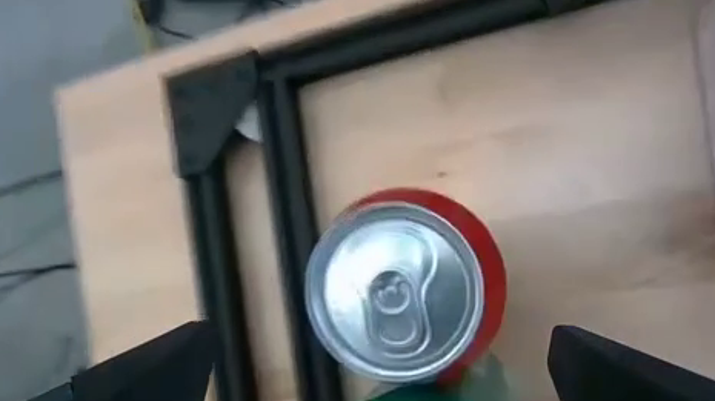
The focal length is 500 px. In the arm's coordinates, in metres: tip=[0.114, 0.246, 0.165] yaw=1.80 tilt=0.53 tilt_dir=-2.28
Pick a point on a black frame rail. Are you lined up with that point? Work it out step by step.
Black frame rail: pixel (209, 274)
Where the gripper would land: (418, 335)
Error right in the image ≈ -0.143 m
Error up in the image ≈ 0.026 m
Image right, in the arm's axes = (cos(yaw), sin(yaw)) = (cos(1.80), sin(1.80)) = (-0.227, 0.974)
Image up, in the arm's axes = (-sin(yaw), cos(yaw)) = (-0.974, -0.227)
Move = error right × image right + error up × image up = -0.143 × (-0.227, 0.974) + 0.026 × (-0.974, -0.227) = (0.007, -0.145) m
Goal = tip + move = (0.114, 0.246) + (0.007, -0.145) = (0.121, 0.101) m
Distance to move = √(0.007² + (-0.145)²) = 0.145 m
Lined up (within 0.02 m)? 0.145 ≥ 0.02, so no
